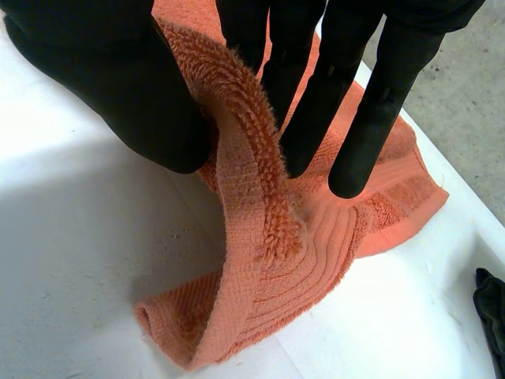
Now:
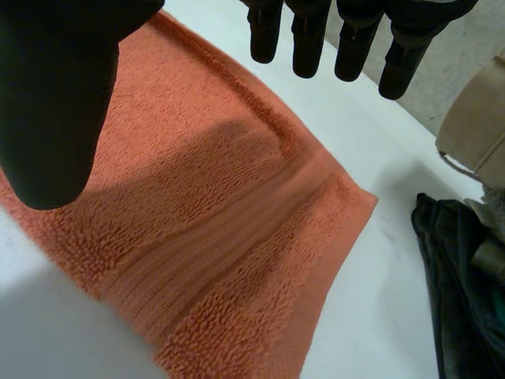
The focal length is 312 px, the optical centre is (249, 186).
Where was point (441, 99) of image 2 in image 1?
[491, 160]
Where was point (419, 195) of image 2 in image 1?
[480, 271]
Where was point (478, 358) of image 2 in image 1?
out of view
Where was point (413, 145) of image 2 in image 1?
[462, 206]
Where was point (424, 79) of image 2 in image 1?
[475, 136]
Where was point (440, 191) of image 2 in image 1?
[493, 263]
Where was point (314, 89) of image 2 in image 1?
hidden
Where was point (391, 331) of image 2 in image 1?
out of view
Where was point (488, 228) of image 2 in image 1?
out of view
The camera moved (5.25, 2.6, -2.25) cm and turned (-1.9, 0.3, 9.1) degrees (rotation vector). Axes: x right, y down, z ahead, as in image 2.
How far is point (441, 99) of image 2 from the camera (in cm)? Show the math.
Match in image 1: (491, 160)
Lens distortion: small
Corrected for the turn = (491, 160) rotated by (1.9, -0.3, -9.1) degrees = (482, 112)
Disparity in x = 482 - 441 = 41 px
Pixels from centre = 482 - 249 = 233 px
Depth = (focal length * move right - pixels from centre * move ahead) / disparity = (312 * 5.25 - 233 * (-2.25)) / 41 = (1638 - (-524.25)) / 41 = 2162.25 / 41 = 52.7 cm
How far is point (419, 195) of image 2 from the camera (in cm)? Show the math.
Match in image 1: (480, 271)
Lens distortion: small
Corrected for the turn = (480, 271) rotated by (1.9, -0.3, -9.1) degrees = (486, 223)
Disparity in x = 486 - 419 = 67 px
Pixels from centre = 486 - 249 = 237 px
Depth = (focal length * move right - pixels from centre * move ahead) / disparity = (312 * 5.25 - 237 * (-2.25)) / 67 = (1638 - (-533.25)) / 67 = 2171.25 / 67 = 32.4 cm
